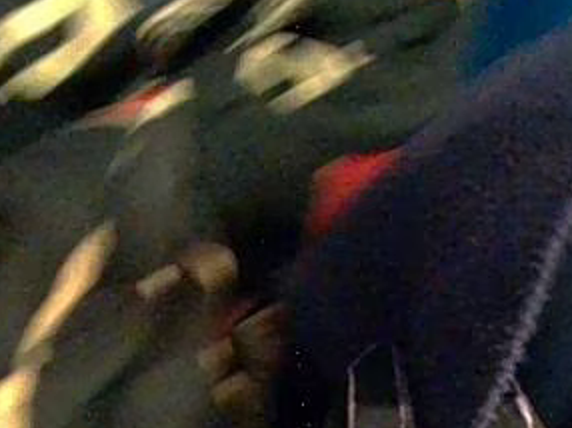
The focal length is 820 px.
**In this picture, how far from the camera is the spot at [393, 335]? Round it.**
4in.

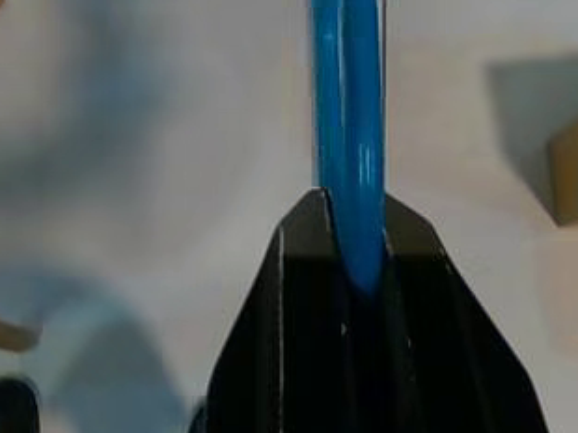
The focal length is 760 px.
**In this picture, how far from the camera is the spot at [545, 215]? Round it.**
27in.

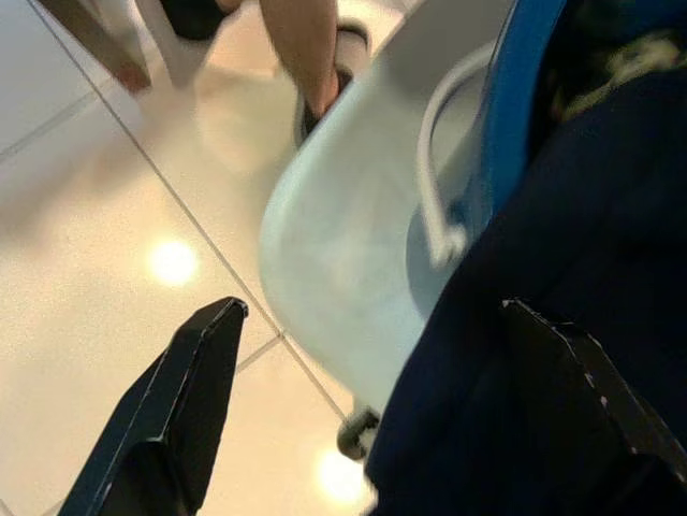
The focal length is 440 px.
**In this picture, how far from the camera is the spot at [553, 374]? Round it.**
3in.

